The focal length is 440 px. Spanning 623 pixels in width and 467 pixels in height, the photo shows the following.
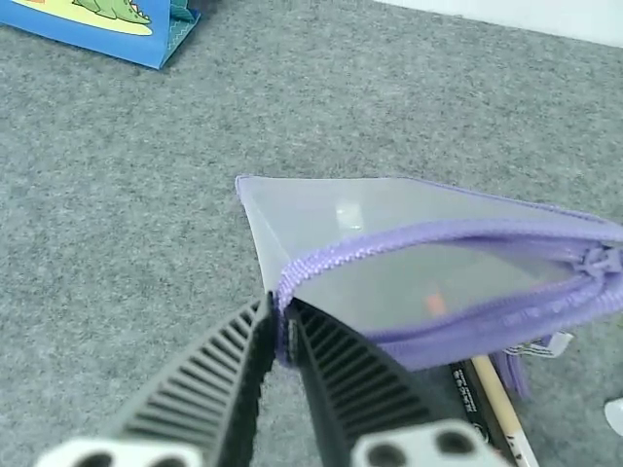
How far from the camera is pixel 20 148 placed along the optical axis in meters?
0.342

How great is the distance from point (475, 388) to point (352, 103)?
24.0 cm

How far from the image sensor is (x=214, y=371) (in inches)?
3.87

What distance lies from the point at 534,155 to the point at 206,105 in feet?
0.889

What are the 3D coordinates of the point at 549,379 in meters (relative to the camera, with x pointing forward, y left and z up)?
(0.270, -0.147, -0.089)

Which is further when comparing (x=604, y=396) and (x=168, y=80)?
(x=168, y=80)

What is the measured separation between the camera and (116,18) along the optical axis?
0.370 meters

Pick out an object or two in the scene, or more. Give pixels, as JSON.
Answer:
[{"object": "pouch", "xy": [390, 224]}]

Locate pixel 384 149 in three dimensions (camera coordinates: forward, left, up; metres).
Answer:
(0.353, -0.060, 0.068)

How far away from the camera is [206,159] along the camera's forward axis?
0.342 m

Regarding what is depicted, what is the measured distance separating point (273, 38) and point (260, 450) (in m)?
0.343

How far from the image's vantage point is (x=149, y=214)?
12.49 inches

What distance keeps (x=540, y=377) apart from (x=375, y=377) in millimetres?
224

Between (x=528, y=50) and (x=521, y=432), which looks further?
(x=528, y=50)

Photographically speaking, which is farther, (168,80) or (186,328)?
(168,80)

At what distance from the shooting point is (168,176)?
333mm

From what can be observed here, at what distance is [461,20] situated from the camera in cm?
43.0

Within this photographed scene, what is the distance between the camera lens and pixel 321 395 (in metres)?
0.093
